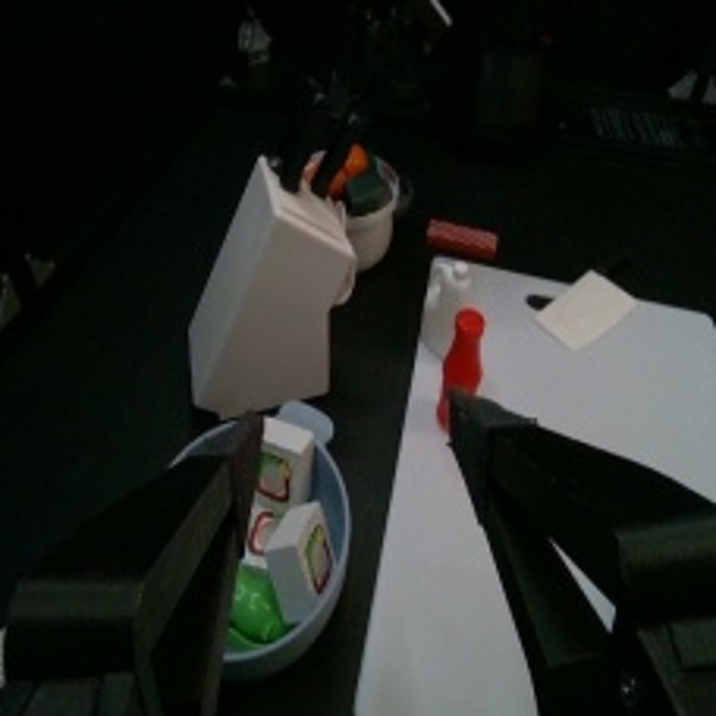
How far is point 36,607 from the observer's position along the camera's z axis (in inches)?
2.70

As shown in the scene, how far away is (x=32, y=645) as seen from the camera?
68mm

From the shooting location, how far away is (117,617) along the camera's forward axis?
0.068m

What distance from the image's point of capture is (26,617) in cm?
6.8

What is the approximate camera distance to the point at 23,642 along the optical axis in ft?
0.222

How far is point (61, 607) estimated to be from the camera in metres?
0.069
